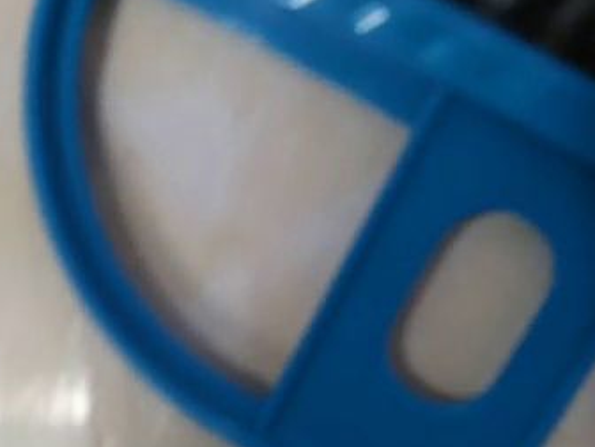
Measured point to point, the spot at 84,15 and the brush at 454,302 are 5.0 centimetres apart.
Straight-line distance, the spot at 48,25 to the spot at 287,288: 3.8 centimetres.
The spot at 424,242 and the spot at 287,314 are 1.8 centimetres apart.
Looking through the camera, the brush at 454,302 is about 9.2 centimetres away.
